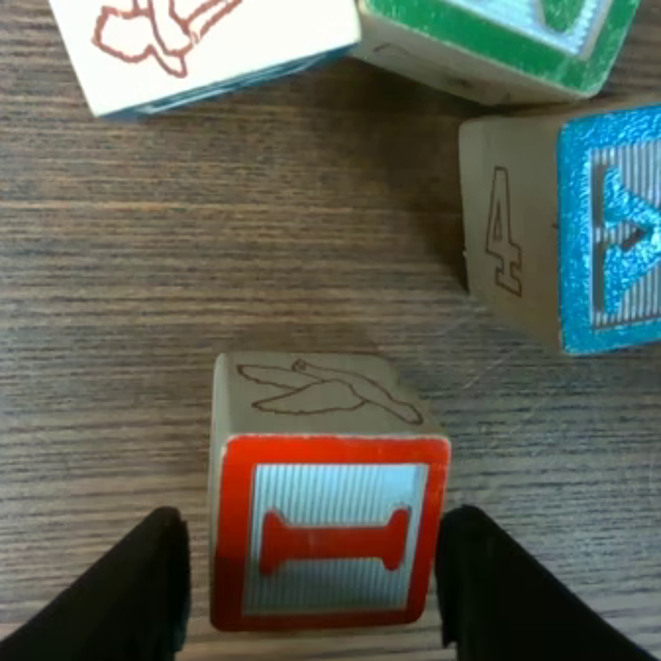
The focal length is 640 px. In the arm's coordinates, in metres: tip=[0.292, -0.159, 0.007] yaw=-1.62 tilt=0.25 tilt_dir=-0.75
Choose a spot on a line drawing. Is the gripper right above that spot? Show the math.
Line drawing: pixel (328, 391)
Spot straight below the gripper: (317, 540)
Offset right in the picture ≈ 0.002 m
Offset up in the picture ≈ 0.022 m
Picture right, in the arm's axes = (cos(yaw), sin(yaw)) = (cos(-1.62), sin(-1.62)) = (-0.049, -0.999)
Picture up, in the arm's axes = (-sin(yaw), cos(yaw)) = (0.999, -0.049)
Move = offset right · picture right + offset up · picture up = 0.002 · (-0.049, -0.999) + 0.022 · (0.999, -0.049) = (0.022, -0.003) m
New position = tip + move = (0.292, -0.159) + (0.022, -0.003) = (0.314, -0.162) m
Distance to move = √(0.022² + (-0.003)²) = 0.022 m
Lined up (within 0.02 m)? 0.022 ≥ 0.02, so no
